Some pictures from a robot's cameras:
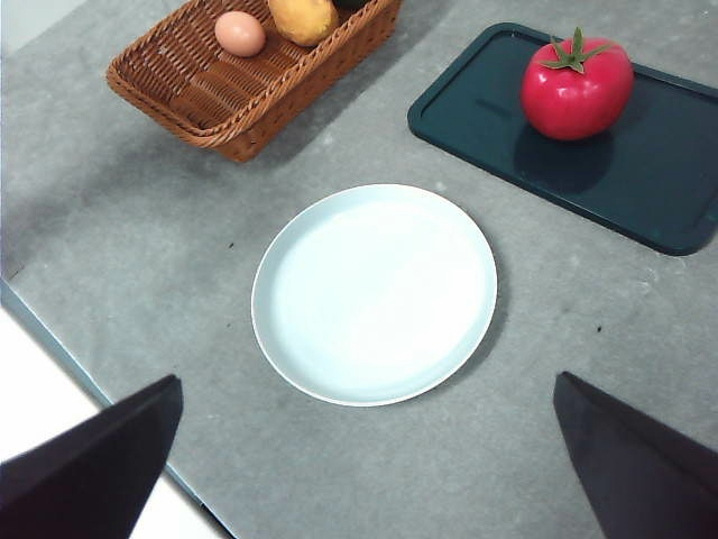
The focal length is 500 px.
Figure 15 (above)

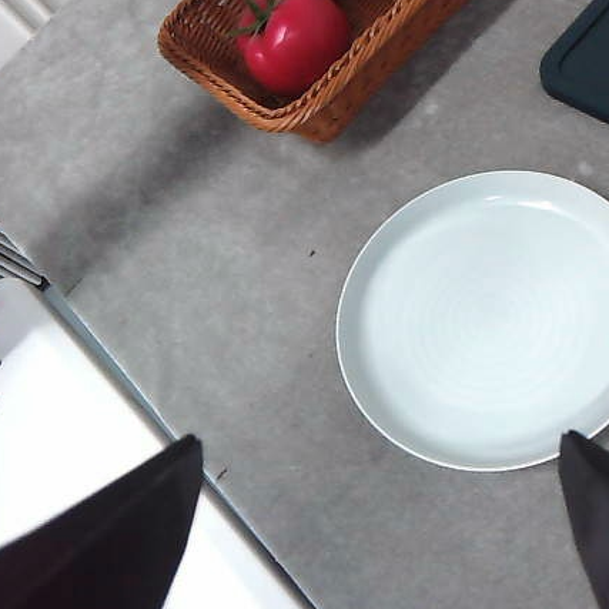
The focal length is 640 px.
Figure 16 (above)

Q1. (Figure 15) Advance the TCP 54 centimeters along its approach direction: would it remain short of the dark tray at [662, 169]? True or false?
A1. False

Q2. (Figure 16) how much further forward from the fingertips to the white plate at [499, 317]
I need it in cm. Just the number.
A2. 24.5

